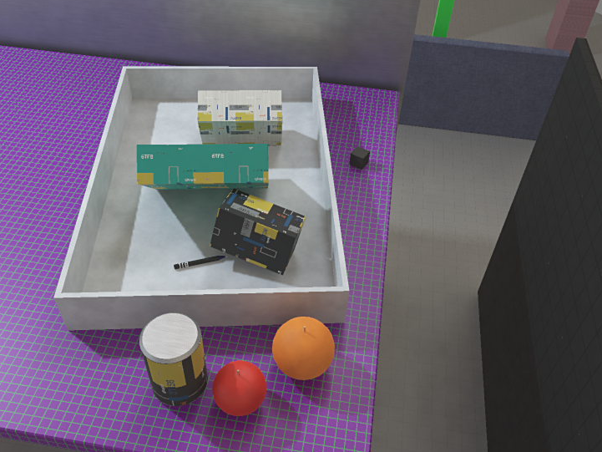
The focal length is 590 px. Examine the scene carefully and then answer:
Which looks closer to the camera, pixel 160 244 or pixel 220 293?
pixel 220 293

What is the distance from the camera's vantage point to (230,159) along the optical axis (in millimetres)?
910

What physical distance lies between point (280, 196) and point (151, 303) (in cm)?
33.7

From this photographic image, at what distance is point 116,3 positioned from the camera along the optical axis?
1.30 m

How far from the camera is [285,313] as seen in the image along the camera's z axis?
2.782 feet

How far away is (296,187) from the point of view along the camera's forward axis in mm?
1078

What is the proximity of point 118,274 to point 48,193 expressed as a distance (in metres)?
0.25

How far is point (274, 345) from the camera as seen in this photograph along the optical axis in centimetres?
77.9

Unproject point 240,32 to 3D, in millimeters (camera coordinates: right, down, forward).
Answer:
(-134, -424, 1300)

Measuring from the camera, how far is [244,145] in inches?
35.87

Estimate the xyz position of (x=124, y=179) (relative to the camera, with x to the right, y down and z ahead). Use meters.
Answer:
(-0.321, -0.085, 1.079)

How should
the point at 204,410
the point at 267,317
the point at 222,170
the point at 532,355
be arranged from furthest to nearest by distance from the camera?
1. the point at 532,355
2. the point at 222,170
3. the point at 267,317
4. the point at 204,410

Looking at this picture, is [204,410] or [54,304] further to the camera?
[54,304]

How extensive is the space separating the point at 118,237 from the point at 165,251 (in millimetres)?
87

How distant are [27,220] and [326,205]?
50.7 cm

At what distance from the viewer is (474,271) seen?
5.952 feet

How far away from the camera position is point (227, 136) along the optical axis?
1124 millimetres
